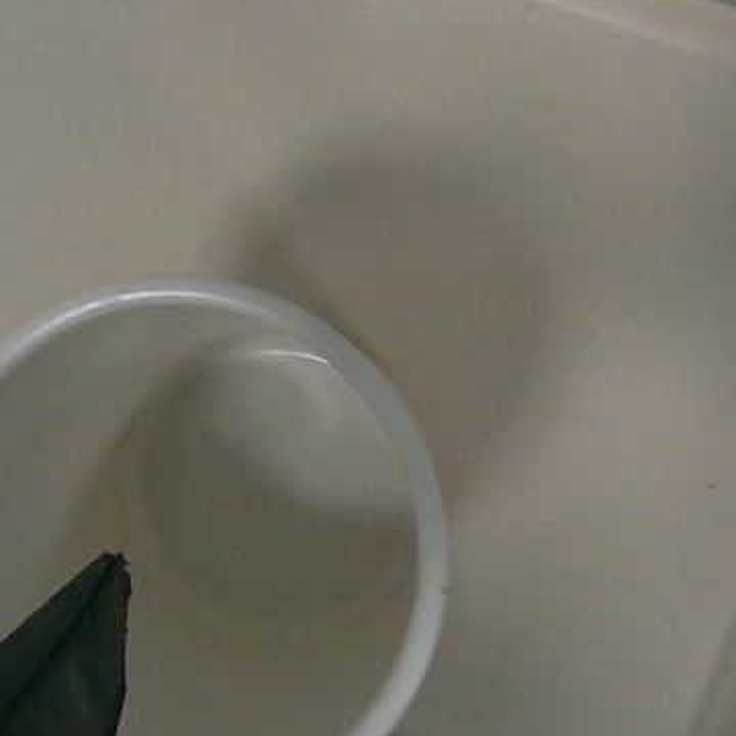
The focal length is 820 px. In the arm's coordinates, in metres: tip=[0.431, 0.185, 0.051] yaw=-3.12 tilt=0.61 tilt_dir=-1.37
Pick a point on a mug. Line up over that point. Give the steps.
Mug: pixel (180, 426)
Spot straight below the gripper: (433, 522)
Offset right in the image ≈ -0.073 m
Offset up in the image ≈ 0.017 m
Image right, in the arm's axes = (cos(yaw), sin(yaw)) = (cos(-3.12), sin(-3.12)) = (-1.000, -0.022)
Image up, in the arm's axes = (-sin(yaw), cos(yaw)) = (0.022, -1.000)
Move = offset right × image right + offset up × image up = -0.073 × (-1.000, -0.022) + 0.017 × (0.022, -1.000) = (0.073, -0.015) m
New position = tip + move = (0.431, 0.185) + (0.073, -0.015) = (0.504, 0.170) m
Length of the move = √(0.073² + (-0.015)²) = 0.075 m
Already lined up (within 0.02 m)? 0.075 ≥ 0.02, so no
